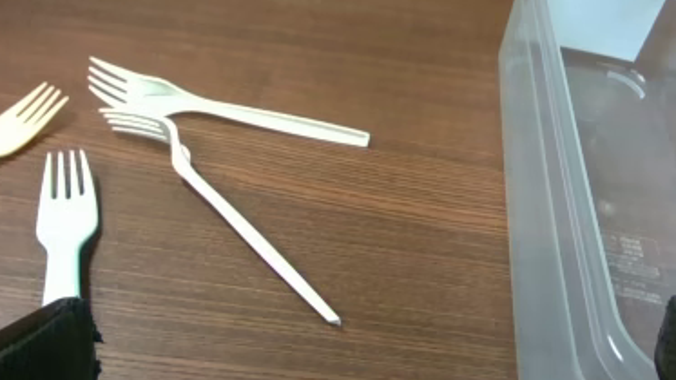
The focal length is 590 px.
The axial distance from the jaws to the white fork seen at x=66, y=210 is 15.5 cm.
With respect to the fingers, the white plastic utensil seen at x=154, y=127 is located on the left.
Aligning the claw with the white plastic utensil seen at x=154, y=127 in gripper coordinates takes 12.4 cm left and 7.5 cm down.
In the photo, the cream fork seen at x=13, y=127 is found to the left of the gripper.
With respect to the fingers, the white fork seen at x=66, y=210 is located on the left.
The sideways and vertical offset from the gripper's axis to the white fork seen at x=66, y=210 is 14.6 cm left and 8.6 cm down.
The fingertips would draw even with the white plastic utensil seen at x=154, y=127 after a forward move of 21.9 cm.
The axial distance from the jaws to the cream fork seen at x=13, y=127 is 20.4 cm.
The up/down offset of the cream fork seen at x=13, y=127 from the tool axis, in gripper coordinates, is 6.7 cm down.
